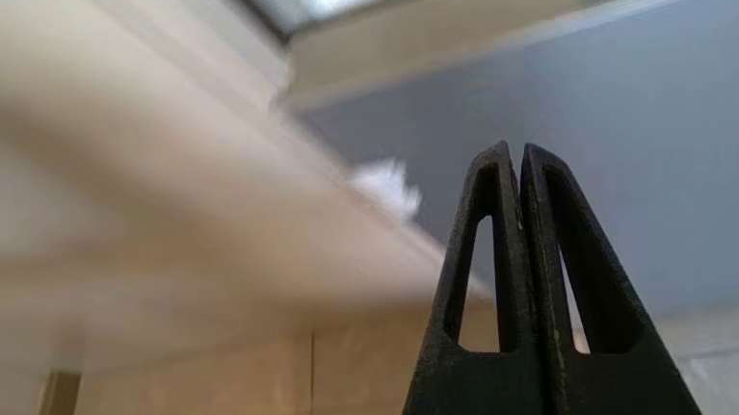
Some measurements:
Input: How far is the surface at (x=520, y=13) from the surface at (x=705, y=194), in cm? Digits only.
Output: 32.8
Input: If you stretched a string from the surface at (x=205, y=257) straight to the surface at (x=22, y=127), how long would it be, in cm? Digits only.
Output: 32.8
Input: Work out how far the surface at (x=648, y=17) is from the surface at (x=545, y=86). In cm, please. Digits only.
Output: 8.3
